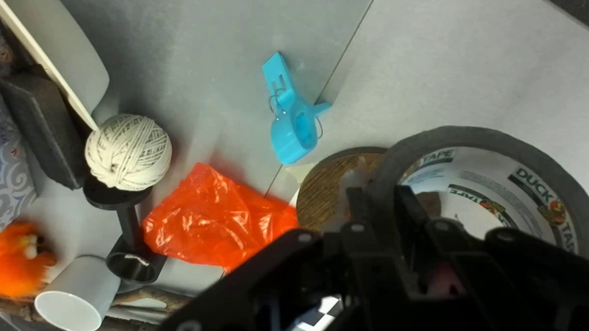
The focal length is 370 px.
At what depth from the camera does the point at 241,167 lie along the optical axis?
0.442 metres

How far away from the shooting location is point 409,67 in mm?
351

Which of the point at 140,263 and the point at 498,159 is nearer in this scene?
the point at 498,159

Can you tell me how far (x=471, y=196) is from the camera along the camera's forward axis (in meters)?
0.206

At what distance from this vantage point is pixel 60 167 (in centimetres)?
40.3

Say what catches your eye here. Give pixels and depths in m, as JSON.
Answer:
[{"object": "thick dull-grey tape roll", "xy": [512, 193], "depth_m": 0.182}]

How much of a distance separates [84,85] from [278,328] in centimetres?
28.3

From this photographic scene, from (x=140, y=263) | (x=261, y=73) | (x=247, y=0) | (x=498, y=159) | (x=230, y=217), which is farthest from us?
(x=140, y=263)

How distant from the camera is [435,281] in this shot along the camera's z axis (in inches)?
4.40

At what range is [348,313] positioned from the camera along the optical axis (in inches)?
3.56

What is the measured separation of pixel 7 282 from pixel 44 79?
315 millimetres

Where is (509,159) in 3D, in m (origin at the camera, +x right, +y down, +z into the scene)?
(0.098, -0.003, 0.168)

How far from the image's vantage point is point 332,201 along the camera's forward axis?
443 mm

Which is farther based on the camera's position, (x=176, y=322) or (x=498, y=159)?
(x=498, y=159)

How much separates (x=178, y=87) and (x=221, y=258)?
0.234 m

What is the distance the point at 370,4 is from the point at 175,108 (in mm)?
224

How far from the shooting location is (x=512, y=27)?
1.044 feet

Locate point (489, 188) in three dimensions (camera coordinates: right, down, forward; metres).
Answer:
(0.102, 0.012, 0.191)
